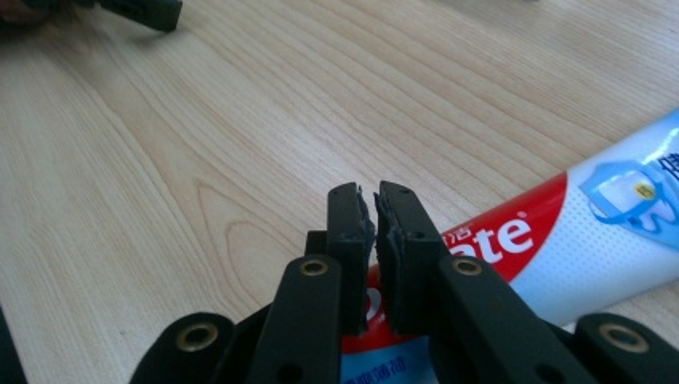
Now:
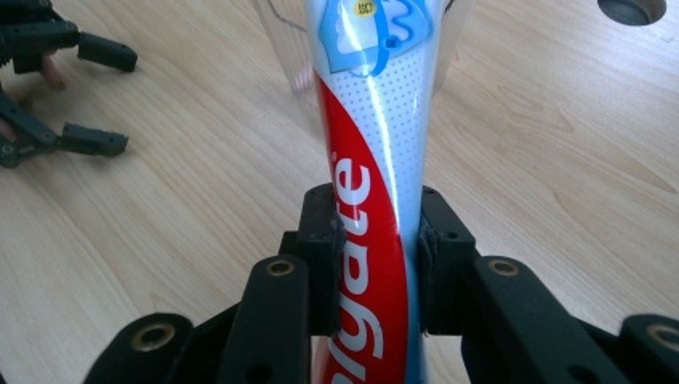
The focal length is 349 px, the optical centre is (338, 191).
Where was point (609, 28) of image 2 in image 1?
out of view
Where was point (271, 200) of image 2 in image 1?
[364, 67]
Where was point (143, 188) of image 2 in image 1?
[195, 63]
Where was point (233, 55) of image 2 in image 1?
out of view
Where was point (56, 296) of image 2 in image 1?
[74, 185]
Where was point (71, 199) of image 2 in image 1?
[107, 80]
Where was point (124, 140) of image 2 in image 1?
[177, 3]
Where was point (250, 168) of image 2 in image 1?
[334, 35]
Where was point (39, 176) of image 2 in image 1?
[73, 60]
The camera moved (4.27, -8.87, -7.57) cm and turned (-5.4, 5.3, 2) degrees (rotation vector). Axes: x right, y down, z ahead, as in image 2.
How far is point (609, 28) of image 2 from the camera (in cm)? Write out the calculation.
Same point in image 1: out of view, so can't triangulate
Depth by eye ≈ 27.5 cm
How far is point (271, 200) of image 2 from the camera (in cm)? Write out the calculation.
Same point in image 1: (364, 67)
Lens distortion: small
Without the rotation = (364, 67) rotated by (5.4, -5.3, -2) degrees = (327, 29)
Disparity in y = 29 - 200 = -171 px
Pixels from centre = 29 - 191 = -162 px
Depth = (focal length · move down - pixels from centre · move ahead) / disparity = (349 · (-8.87) - (-162) · (-7.57)) / (-171) = (-3095.63 - 1226.34) / (-171) = -4321.97 / (-171) = 25.3 cm
